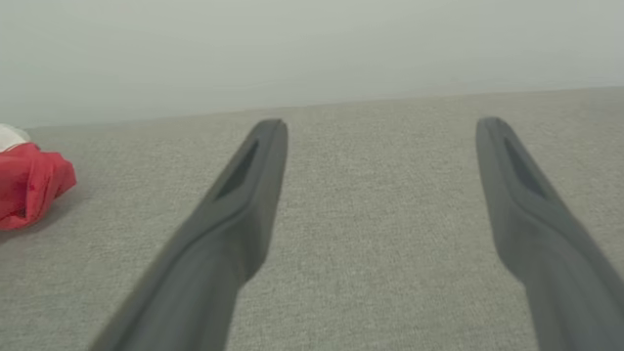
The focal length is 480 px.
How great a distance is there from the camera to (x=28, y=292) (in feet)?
0.977

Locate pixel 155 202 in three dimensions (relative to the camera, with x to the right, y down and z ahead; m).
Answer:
(-0.105, 0.017, 0.356)

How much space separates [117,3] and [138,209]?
36.2 cm

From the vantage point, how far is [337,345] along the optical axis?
0.248 meters

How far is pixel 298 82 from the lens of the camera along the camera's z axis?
2.188ft

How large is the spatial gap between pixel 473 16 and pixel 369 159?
36.5 centimetres

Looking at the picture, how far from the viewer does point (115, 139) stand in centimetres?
45.3

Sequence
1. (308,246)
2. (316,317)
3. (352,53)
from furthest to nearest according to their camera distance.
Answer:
(352,53) > (308,246) > (316,317)

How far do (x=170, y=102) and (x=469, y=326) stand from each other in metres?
0.537

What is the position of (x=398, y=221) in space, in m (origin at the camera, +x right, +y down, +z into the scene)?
(0.056, 0.030, 0.314)

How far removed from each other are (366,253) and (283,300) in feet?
0.179

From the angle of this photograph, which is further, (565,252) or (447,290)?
(447,290)

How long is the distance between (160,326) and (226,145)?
0.358 meters

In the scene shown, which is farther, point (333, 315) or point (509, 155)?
point (333, 315)

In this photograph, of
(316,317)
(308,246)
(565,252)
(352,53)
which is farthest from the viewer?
(352,53)

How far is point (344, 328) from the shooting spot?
25.6cm

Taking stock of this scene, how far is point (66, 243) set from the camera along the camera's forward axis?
329 mm

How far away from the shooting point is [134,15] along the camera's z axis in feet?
2.001

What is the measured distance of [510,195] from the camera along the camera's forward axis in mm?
78

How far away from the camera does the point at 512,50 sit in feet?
2.135

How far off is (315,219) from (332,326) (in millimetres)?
81

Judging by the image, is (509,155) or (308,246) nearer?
(509,155)

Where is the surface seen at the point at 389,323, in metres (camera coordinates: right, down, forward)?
(0.040, 0.075, 0.255)
